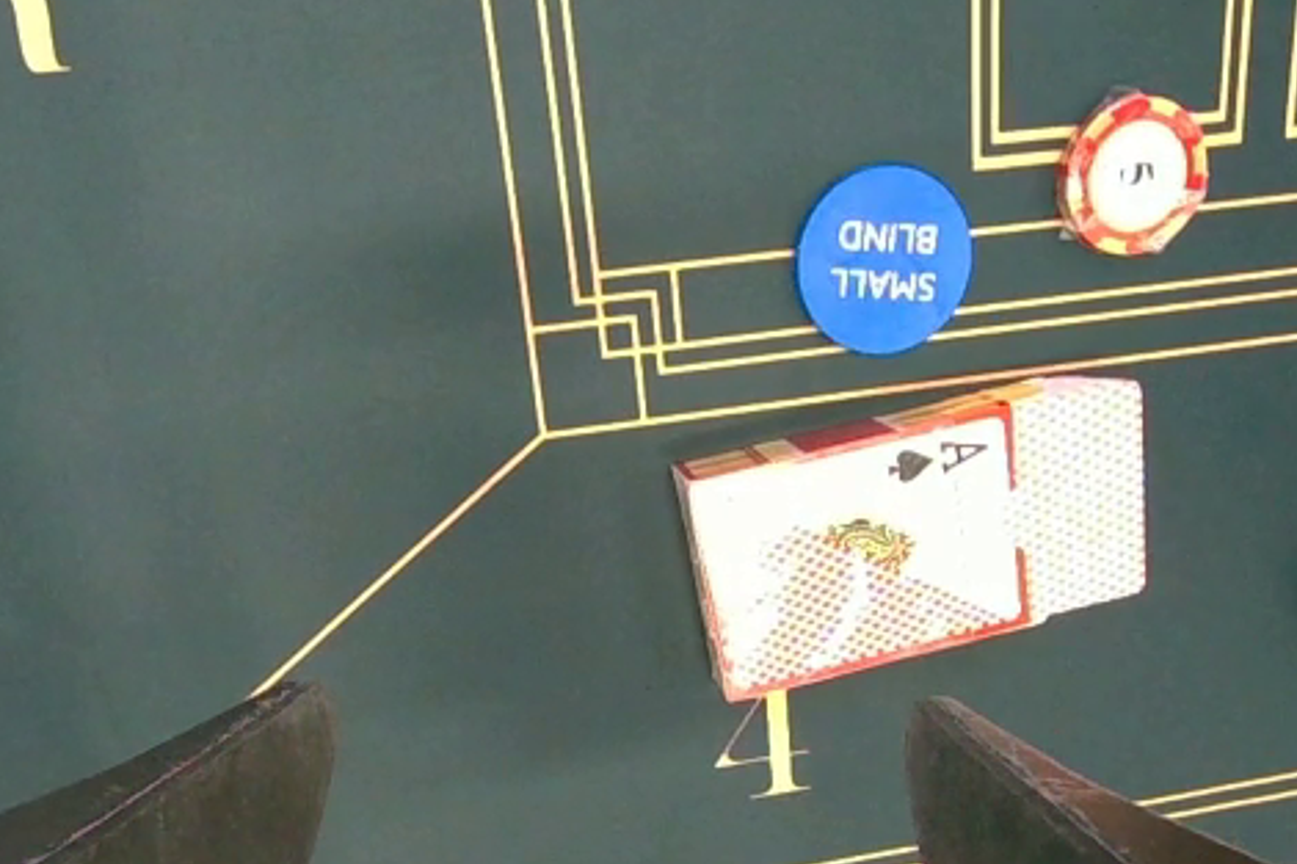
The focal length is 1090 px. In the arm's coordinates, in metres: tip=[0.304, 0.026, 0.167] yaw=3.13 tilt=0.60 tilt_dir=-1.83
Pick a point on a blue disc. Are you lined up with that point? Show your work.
Blue disc: pixel (887, 236)
Spot straight below the gripper: (545, 482)
Error right in the picture ≈ 0.091 m
Error up in the picture ≈ 0.065 m
Picture right, in the arm's axes = (cos(yaw), sin(yaw)) = (cos(3.13), sin(3.13)) = (-1.000, 0.012)
Picture up, in the arm's axes = (-sin(yaw), cos(yaw)) = (-0.012, -1.000)
Move = error right × picture right + error up × picture up = 0.091 × (-1.000, 0.012) + 0.065 × (-0.012, -1.000) = (-0.092, -0.064) m
Goal = tip + move = (0.304, 0.026) + (-0.092, -0.064) = (0.212, -0.038) m
Distance to move = √((-0.092)² + (-0.064)²) = 0.112 m
Lined up (within 0.02 m)? 0.112 ≥ 0.02, so no
